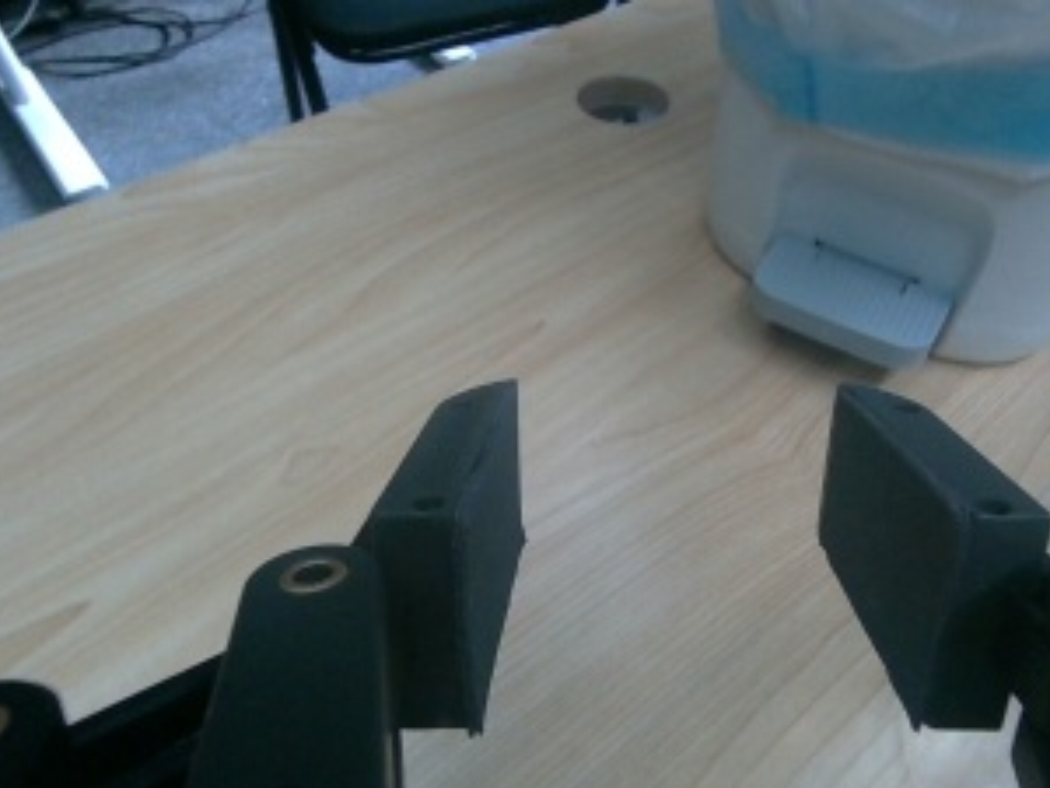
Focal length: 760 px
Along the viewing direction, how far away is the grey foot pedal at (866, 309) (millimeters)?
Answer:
Around 268 mm
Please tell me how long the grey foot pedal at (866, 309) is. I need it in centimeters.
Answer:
Around 6.7 cm
